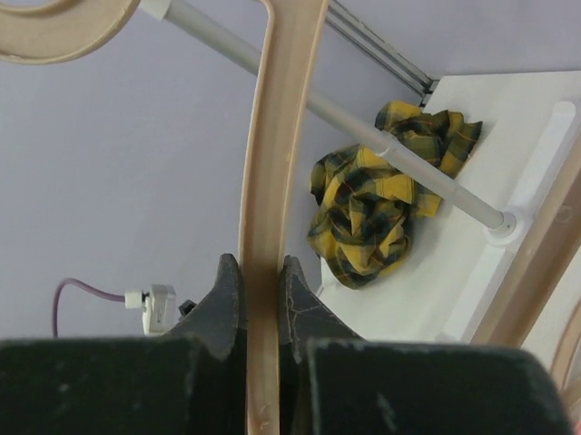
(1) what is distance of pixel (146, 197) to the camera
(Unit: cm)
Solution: Looks like 72 cm.
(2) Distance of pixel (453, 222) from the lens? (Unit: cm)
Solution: Somewhere near 63 cm.
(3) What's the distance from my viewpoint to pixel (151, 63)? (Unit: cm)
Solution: Looks like 65 cm.
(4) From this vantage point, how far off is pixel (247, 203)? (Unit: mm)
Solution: Around 115 mm.
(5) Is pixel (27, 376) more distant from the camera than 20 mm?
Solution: yes
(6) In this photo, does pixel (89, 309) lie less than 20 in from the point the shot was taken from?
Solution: no
